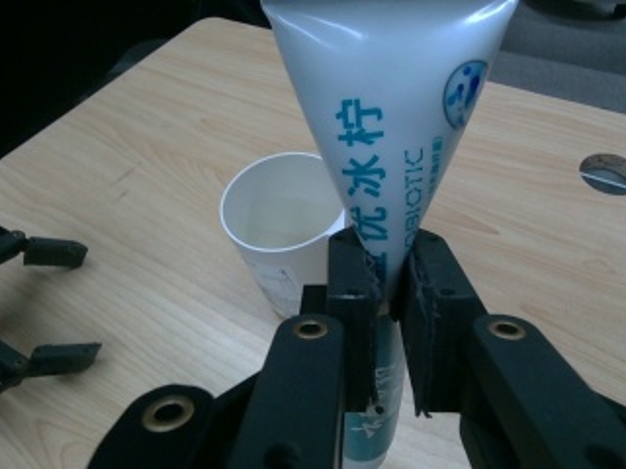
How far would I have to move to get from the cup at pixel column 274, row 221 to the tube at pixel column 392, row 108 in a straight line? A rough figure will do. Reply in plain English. I get 24 cm.
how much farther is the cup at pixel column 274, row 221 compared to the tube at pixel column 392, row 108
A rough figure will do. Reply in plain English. Just about 23 cm.
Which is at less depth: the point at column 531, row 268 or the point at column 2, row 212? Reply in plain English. The point at column 531, row 268 is nearer the lens.
